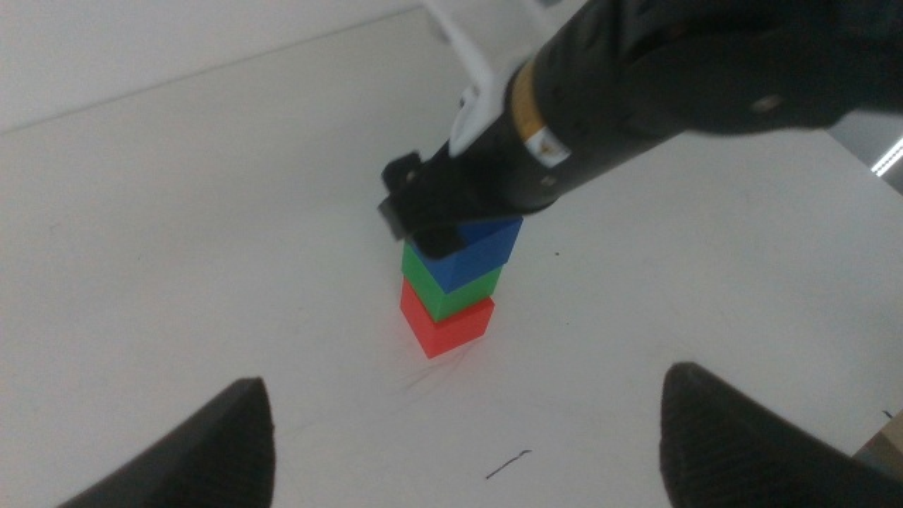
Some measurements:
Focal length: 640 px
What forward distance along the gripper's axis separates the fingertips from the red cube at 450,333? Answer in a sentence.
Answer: The forward offset of the red cube at 450,333 from the gripper's fingertips along the tool axis is 32.5 cm.
